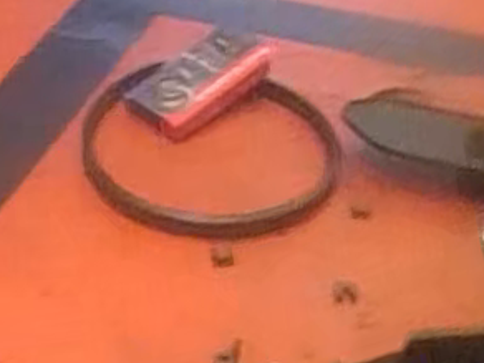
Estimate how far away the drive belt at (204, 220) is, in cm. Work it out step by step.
Opposite edges: (80, 137), (340, 175)
Real span: about 24.4 cm
Span in pixels = sqrt((340 - 80)^2 + (175 - 137)^2) = 263 px
Focal length: about 950 px
Depth = focal length * real span / span in pixels = 950 * 24.4 / 263 = 88.1 cm
